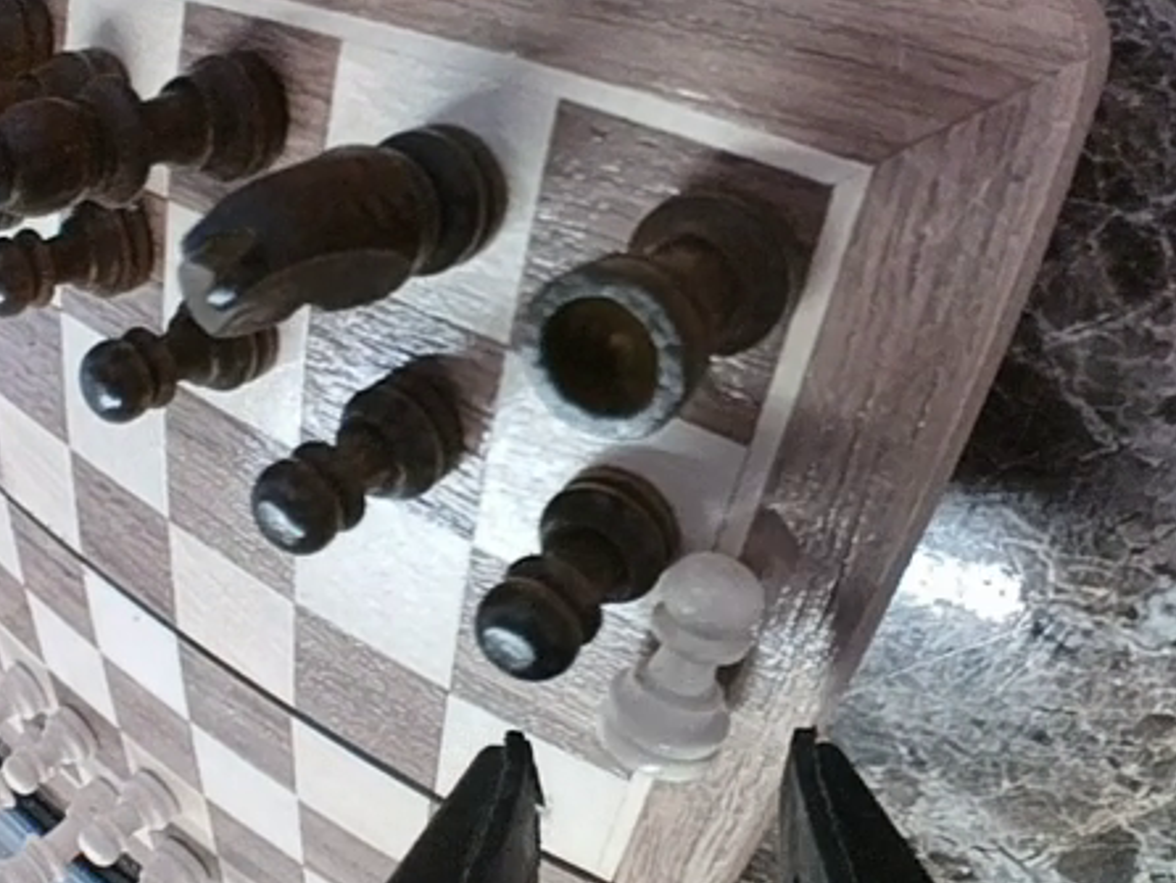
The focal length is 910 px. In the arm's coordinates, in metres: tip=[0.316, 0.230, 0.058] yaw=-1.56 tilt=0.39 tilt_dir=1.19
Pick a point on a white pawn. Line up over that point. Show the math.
White pawn: pixel (665, 707)
Spot straight below the gripper: (666, 770)
Gap right in the picture ≈ -0.001 m
Gap up in the picture ≈ 0.009 m
Picture right, in the arm's axes = (cos(yaw), sin(yaw)) = (cos(-1.56), sin(-1.56)) = (0.011, -1.000)
Picture up, in the arm's axes = (-sin(yaw), cos(yaw)) = (1.000, 0.011)
Move = gap right * picture right + gap up * picture up = -0.001 * (0.011, -1.000) + 0.009 * (1.000, 0.011) = (0.009, 0.001) m
Goal = tip + move = (0.316, 0.230) + (0.009, 0.001) = (0.325, 0.231) m
Length of the move = sqrt(0.009^2 + 0.001^2) = 0.009 m
Lined up to begin with (within 0.02 m)? 0.009 < 0.02, so yes
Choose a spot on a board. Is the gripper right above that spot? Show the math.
Board: pixel (647, 35)
Spot straight below the gripper: (666, 770)
Gap right in the picture ≈ -0.008 m
Gap up in the picture ≈ 0.079 m
Picture right, in the arm's axes = (cos(yaw), sin(yaw)) = (cos(-1.56), sin(-1.56)) = (0.011, -1.000)
Picture up, in the arm's axes = (-sin(yaw), cos(yaw)) = (1.000, 0.011)
Move = gap right * picture right + gap up * picture up = -0.008 * (0.011, -1.000) + 0.079 * (1.000, 0.011) = (0.079, 0.009) m
Goal = tip + move = (0.316, 0.230) + (0.079, 0.009) = (0.395, 0.239) m
Length of the move = sqrt(0.079^2 + 0.009^2) = 0.080 m
Lined up (within 0.02 m)? 0.080 >= 0.02, so no
